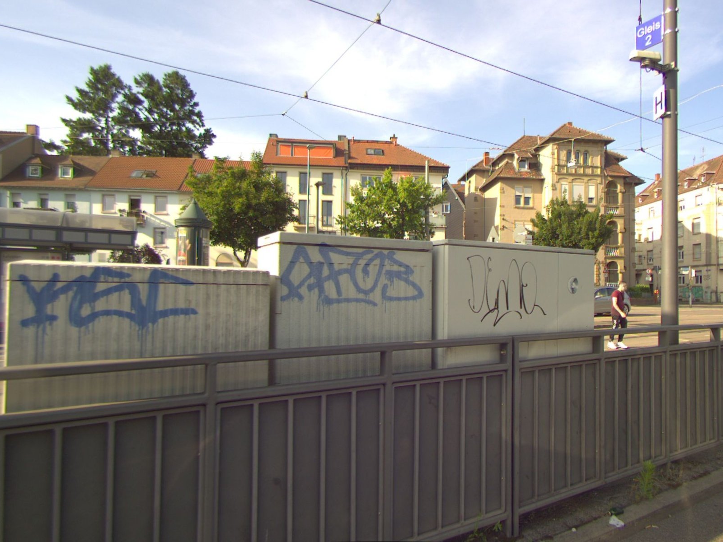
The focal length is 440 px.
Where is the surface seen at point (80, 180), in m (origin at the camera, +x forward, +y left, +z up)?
(42.56, 25.63, 7.93)

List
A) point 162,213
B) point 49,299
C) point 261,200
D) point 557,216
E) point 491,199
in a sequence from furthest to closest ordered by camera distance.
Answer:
point 491,199
point 162,213
point 557,216
point 261,200
point 49,299

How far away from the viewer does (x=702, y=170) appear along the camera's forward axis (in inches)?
2199

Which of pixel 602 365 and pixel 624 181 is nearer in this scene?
pixel 602 365

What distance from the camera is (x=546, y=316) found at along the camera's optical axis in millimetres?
2404

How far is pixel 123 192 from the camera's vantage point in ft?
141

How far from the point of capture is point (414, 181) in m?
31.3

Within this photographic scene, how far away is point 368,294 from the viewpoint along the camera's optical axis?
195cm

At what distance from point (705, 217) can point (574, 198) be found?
3265 cm

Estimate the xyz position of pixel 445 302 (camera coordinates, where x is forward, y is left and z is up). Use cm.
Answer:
(208, -40, -14)

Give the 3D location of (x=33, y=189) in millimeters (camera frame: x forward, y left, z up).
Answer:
(42533, 29776, 7114)

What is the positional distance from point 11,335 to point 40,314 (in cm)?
68

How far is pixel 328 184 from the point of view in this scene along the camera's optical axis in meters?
52.7

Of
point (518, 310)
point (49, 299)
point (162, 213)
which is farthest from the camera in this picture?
point (162, 213)

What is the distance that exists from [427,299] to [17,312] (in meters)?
12.2

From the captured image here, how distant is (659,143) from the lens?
3.15m

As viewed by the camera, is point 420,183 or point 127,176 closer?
point 420,183

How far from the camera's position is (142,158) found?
4647 centimetres

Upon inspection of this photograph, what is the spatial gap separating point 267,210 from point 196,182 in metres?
5.41

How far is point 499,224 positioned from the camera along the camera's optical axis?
4474cm

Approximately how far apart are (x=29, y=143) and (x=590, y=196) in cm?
5644

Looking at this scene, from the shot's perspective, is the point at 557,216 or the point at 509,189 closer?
the point at 557,216

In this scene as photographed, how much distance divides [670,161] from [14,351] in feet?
35.7
